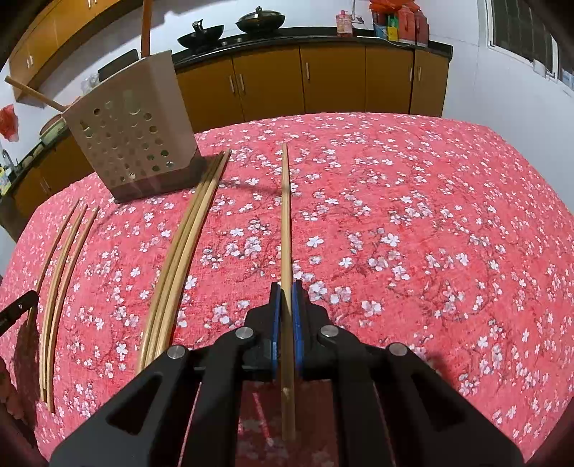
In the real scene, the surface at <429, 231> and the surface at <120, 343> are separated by 9.6 in, point to point.
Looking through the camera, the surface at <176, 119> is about 6.7 in away.
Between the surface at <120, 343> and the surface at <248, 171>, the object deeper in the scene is the surface at <248, 171>.
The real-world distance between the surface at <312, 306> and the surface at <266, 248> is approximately 2.6 in.
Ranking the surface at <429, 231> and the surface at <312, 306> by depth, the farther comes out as the surface at <429, 231>.
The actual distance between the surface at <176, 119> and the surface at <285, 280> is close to 6.9 in.
